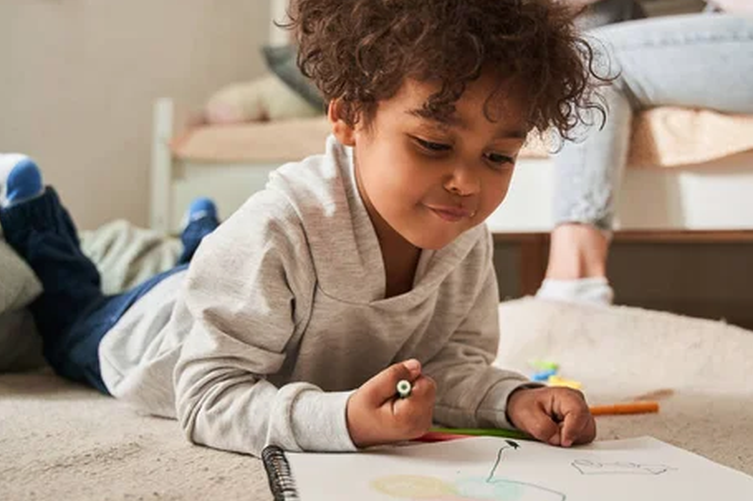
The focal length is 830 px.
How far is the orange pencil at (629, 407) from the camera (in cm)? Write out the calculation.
Edges: (590, 410), (659, 406)
True size across the line of sight ≈ 6.6 cm
Apparent size = √((659 - 590)² + (410 - 406)²) = 69 px
Depth = focal length · true size / apparent size = 830 · 6.6 / 69 = 79.4 cm
